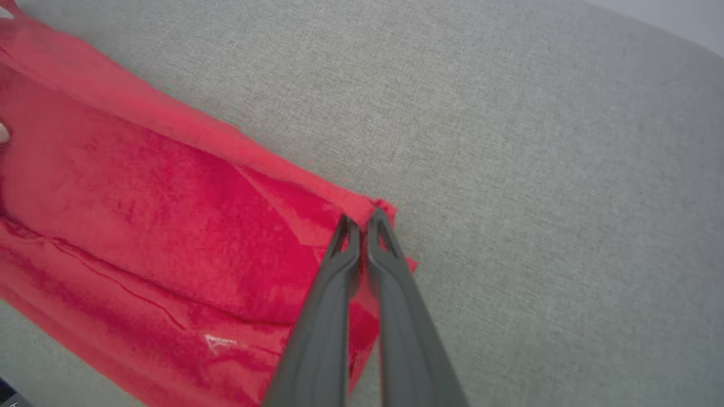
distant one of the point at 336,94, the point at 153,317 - The point at 336,94
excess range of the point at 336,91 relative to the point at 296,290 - 36 millimeters
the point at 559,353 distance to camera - 153 millimeters
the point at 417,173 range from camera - 181 millimeters
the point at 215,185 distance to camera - 184 millimeters
